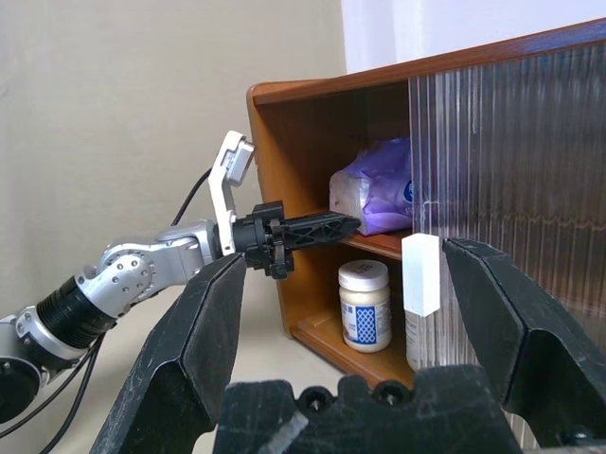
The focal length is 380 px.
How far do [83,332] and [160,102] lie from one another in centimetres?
55.8

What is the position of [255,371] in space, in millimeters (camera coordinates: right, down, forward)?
(-46, 151, 391)

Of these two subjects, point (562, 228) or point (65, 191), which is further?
point (65, 191)

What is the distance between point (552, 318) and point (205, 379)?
6.7cm

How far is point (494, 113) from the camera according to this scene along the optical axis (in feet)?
0.69

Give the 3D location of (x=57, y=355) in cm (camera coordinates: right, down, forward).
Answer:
(-18.6, 9.8, 28.3)

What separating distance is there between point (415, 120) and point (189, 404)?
8.53 inches

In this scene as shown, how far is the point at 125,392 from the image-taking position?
2.51 inches

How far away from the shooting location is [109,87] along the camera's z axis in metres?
0.68

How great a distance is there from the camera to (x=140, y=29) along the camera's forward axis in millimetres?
689

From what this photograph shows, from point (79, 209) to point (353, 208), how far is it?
574 millimetres

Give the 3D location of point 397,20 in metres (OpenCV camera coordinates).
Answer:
(0.213, -0.451, 0.799)

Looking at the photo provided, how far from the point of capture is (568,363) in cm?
6.1

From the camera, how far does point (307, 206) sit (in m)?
0.44

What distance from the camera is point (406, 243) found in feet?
0.81

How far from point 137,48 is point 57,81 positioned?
153 mm

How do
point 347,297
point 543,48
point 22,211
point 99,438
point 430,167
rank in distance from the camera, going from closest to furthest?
point 99,438
point 543,48
point 430,167
point 347,297
point 22,211

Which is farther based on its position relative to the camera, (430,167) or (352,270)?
(352,270)

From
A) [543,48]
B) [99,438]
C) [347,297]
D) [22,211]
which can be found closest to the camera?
[99,438]

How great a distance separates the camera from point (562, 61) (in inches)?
7.02

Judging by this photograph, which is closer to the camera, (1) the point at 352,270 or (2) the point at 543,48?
(2) the point at 543,48

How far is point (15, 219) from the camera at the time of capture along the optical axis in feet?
2.10

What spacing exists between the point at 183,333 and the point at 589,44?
19.7 cm
